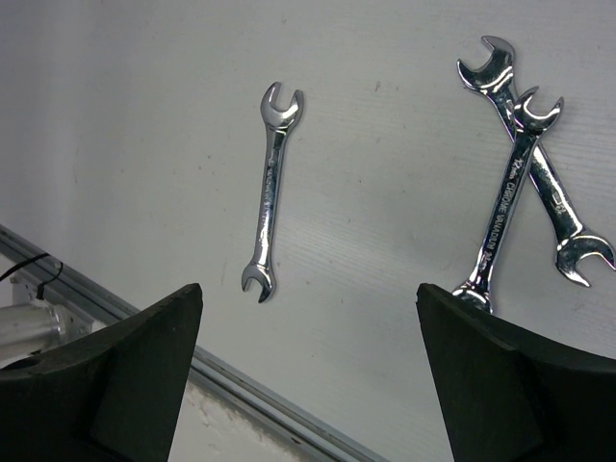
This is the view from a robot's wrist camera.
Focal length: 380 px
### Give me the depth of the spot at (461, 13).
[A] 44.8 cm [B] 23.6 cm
B

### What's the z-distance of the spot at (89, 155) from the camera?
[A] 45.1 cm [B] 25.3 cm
A

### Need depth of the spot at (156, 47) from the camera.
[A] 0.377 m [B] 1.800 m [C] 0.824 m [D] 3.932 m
A

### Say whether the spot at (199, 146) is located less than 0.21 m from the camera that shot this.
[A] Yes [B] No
B

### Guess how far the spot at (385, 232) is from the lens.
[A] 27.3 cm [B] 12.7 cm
A

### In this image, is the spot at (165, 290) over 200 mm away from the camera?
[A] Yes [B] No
A

